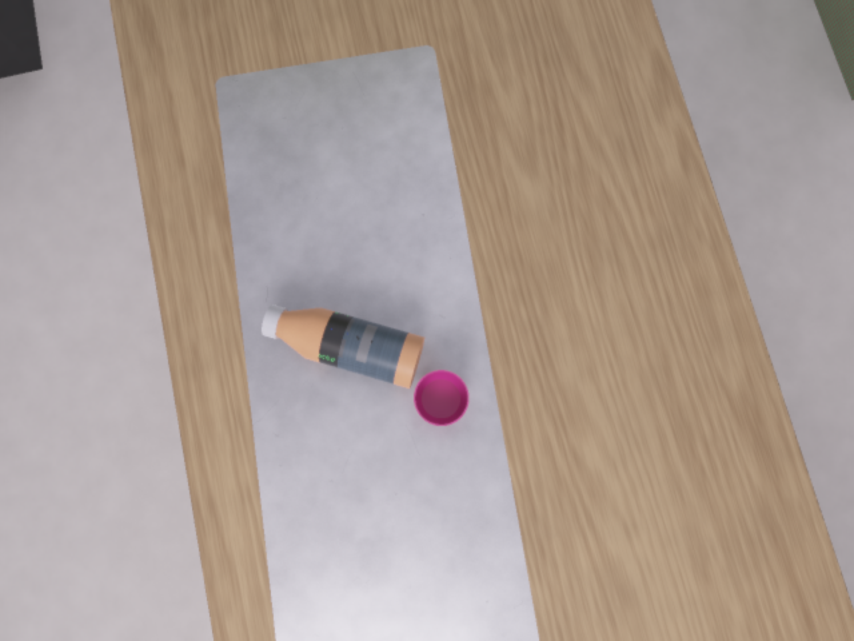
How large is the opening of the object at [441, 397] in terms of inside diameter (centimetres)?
4.7

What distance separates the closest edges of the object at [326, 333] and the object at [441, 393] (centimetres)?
0.5

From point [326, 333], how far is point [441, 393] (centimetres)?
12.2

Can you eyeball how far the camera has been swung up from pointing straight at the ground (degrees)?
9

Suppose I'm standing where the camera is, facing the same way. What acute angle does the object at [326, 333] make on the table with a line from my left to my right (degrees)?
16

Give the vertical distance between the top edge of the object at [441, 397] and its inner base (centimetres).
3.2

